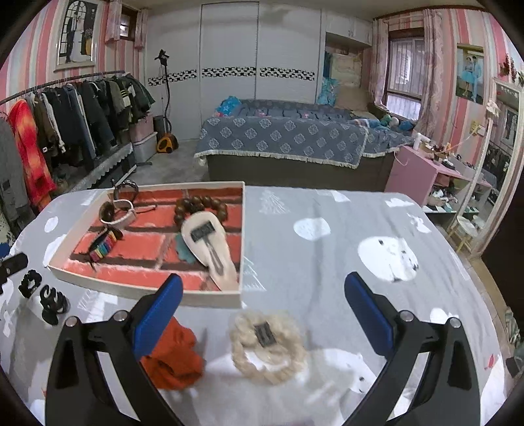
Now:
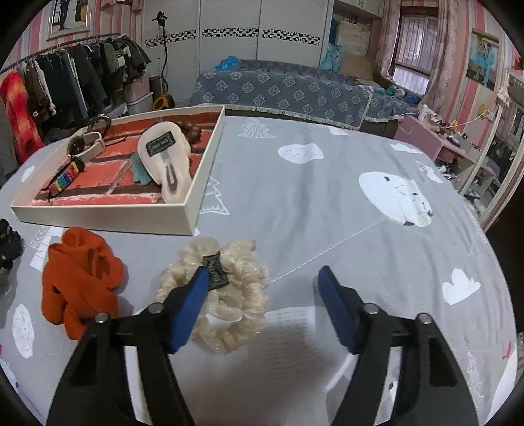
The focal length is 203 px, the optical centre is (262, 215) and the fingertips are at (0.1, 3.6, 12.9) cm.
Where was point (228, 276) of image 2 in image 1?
[275, 338]
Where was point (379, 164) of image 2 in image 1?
[375, 228]
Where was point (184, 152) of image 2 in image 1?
[224, 239]
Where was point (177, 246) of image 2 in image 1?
[232, 317]
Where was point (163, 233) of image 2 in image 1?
[218, 306]
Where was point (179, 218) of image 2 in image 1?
[234, 299]
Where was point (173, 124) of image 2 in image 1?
[210, 214]
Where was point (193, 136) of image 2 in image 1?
[222, 216]
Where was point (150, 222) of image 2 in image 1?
[209, 301]
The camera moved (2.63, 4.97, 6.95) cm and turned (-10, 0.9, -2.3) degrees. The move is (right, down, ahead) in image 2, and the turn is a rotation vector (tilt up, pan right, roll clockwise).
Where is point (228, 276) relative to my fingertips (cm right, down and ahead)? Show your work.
Match in image 1: (275, 338)
Lens distortion: too large to triangulate
Depth by eye ~ 11.8 cm
Right of the camera ~ -2.1 cm
Down from the camera ~ 3.7 cm
Offset = (right, down, depth) - fingertips = (-2.1, 3.7, 11.8) - (0.1, 3.6, 12.9) = (-2.2, 0.1, -1.1) cm
Between the fingers? maybe
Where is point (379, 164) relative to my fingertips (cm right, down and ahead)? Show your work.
Match in image 1: (375, 228)
Lens distortion: too large to triangulate
Depth by eye ~ 25.4 cm
Right of the camera ~ 17.1 cm
Down from the camera ~ -7.5 cm
Offset = (right, down, depth) - fingertips = (17.1, -7.5, 25.4) - (0.1, 3.6, 12.9) = (17.0, -11.1, 12.5) cm
Between the fingers? no
